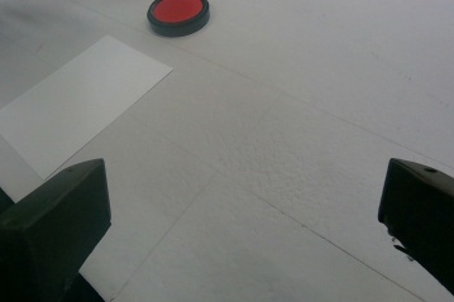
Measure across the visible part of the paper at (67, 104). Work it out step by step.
Real span ≈ 14.5 cm
Edge pixels: (16, 149), (133, 49)
Apparent span = √((133 - 16)² + (149 - 49)²) = 154 px
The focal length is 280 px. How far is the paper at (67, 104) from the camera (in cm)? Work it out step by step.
Depth = focal length · real span / apparent span = 280 · 14.5 / 154 = 26.4 cm
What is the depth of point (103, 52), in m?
0.290
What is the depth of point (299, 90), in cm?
23.4
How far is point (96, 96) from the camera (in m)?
0.255
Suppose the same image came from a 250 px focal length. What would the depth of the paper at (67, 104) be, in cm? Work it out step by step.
Depth = focal length · real span / apparent span = 250 · 14.5 / 154 = 23.5 cm
